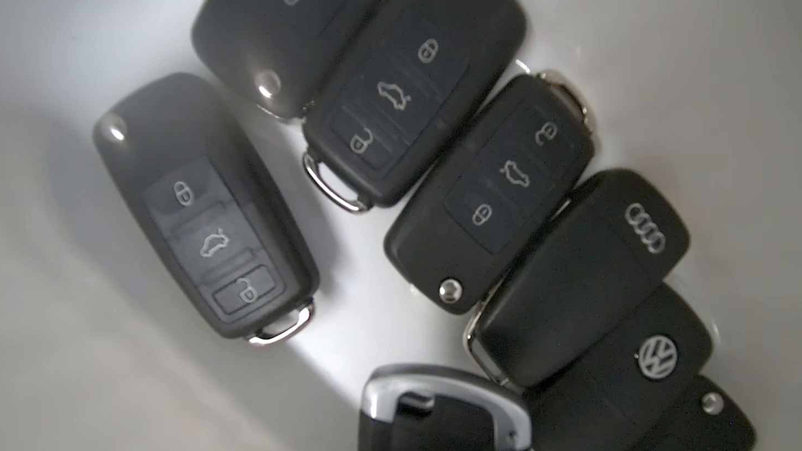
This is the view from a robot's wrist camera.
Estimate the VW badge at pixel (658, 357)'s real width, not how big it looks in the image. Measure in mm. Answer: The estimated width of the VW badge at pixel (658, 357) is 13 millimeters.
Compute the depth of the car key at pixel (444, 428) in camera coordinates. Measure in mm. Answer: From the look of it, the car key at pixel (444, 428) is 84 millimeters from the camera.
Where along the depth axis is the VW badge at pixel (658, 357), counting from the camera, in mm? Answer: The VW badge at pixel (658, 357) appears at a camera distance of 111 millimeters.
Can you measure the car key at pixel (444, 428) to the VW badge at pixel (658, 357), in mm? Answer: Measured point to point, the car key at pixel (444, 428) and the VW badge at pixel (658, 357) are 71 millimeters apart.
